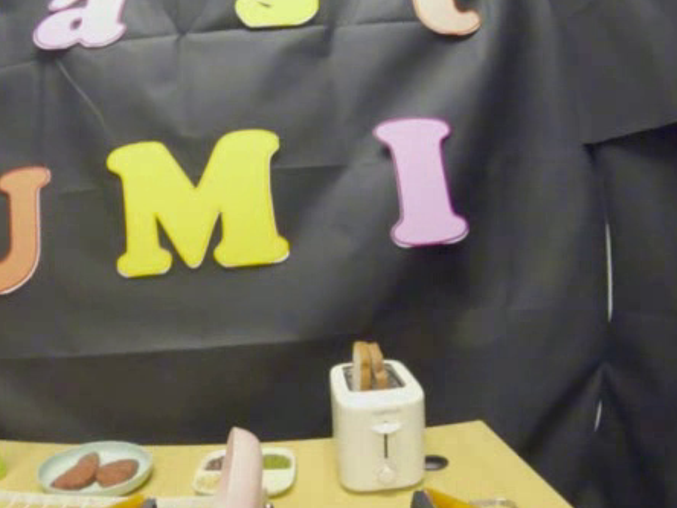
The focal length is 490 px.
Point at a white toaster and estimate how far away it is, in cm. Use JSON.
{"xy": [378, 414], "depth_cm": 65.2}
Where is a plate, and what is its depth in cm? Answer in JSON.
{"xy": [115, 452], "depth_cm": 83.5}
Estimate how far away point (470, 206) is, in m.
0.971
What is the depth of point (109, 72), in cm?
90.7
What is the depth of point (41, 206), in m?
0.943
